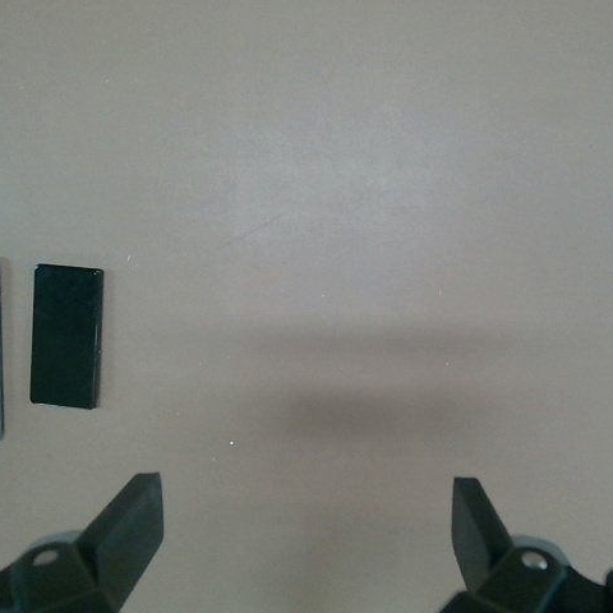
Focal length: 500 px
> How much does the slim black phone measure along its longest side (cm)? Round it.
16
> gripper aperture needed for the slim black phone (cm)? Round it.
8
